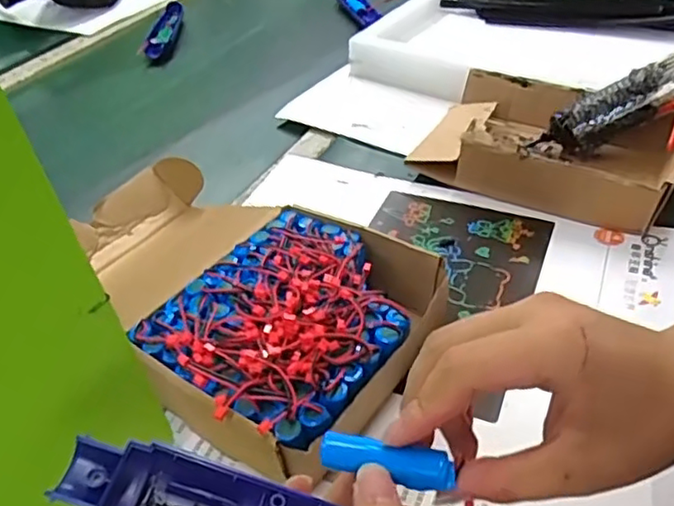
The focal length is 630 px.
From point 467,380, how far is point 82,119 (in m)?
0.601

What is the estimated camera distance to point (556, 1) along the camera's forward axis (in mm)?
772

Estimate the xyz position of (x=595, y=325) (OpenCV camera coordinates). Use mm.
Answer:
(99, 28, 241)

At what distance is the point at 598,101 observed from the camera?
22.12 inches

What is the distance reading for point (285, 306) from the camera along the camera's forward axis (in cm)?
37.0

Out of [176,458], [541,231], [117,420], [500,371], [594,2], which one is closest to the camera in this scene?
[500,371]

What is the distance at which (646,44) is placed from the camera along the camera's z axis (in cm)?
74.1

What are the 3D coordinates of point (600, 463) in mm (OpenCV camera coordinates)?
(100, 80, 240)

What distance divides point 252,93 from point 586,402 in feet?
2.133

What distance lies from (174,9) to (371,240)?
640 mm

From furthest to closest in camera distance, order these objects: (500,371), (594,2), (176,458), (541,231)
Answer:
1. (594,2)
2. (541,231)
3. (176,458)
4. (500,371)

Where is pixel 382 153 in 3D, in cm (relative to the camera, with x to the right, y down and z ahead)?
(4.5, -9.8, 62.4)

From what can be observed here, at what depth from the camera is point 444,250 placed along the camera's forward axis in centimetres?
50.8

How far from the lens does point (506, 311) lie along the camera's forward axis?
254 mm

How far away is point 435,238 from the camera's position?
51.7 cm

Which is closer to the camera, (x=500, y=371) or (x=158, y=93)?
(x=500, y=371)

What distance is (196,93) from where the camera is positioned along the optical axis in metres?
0.769

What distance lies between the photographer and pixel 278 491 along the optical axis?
257mm

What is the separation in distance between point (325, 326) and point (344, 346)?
0.016 metres

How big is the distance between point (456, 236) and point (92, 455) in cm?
34.3

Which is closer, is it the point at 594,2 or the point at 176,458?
the point at 176,458

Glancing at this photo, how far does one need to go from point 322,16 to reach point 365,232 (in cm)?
61.7

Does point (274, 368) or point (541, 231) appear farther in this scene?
point (541, 231)
